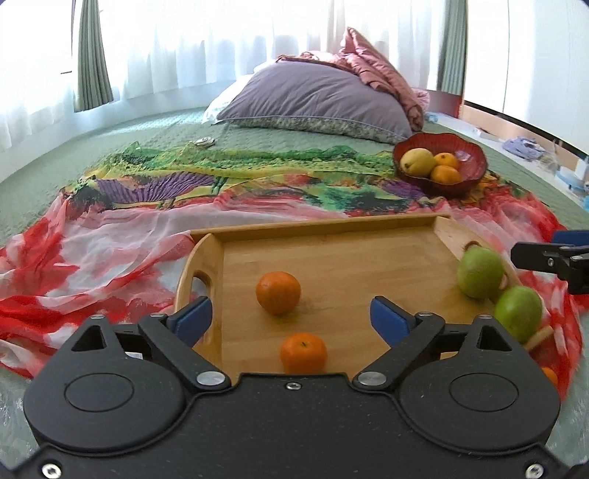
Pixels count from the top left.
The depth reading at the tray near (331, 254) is 32.3 cm.
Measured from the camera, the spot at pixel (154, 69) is 122.6 cm away.
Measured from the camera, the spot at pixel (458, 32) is 114.5 cm away.
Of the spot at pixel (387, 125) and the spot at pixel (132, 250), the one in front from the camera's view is the spot at pixel (132, 250).
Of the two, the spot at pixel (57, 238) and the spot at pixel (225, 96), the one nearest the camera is the spot at pixel (57, 238).
